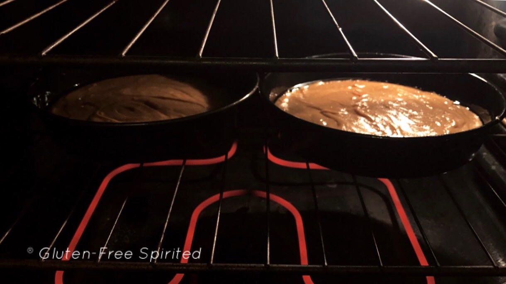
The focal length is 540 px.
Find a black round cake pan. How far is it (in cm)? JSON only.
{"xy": [142, 134], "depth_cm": 55.5}
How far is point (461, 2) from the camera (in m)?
0.724
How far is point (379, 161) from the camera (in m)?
0.555
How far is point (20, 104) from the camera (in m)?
0.678
